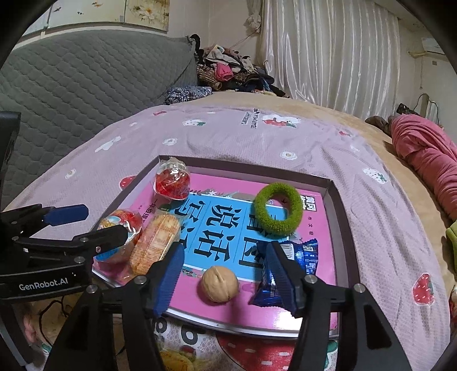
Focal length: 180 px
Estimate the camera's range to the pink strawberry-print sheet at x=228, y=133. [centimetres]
42 cm
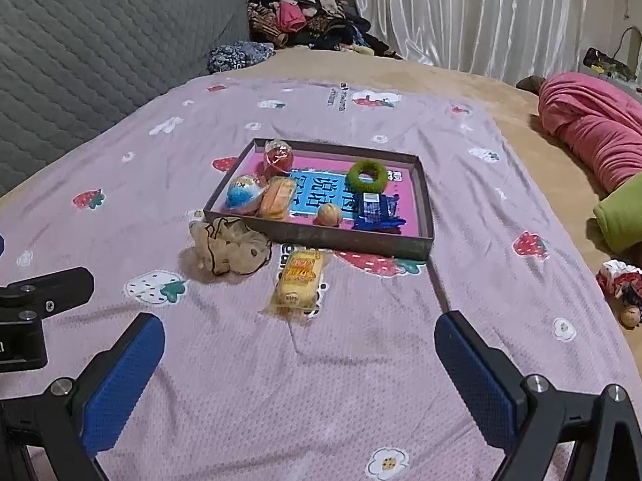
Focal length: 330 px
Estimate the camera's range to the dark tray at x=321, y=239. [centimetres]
41 cm
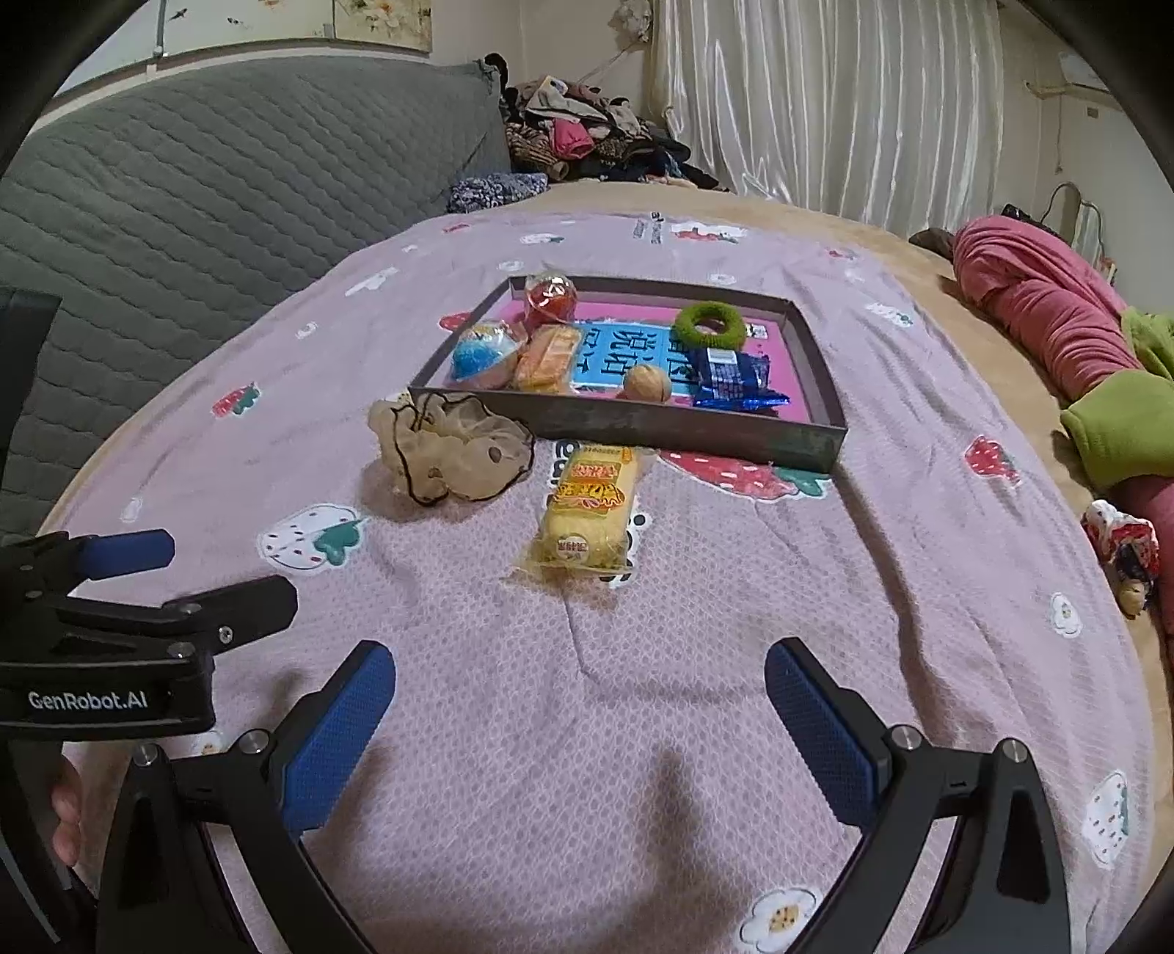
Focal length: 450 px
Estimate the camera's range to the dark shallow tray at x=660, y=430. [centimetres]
28 cm
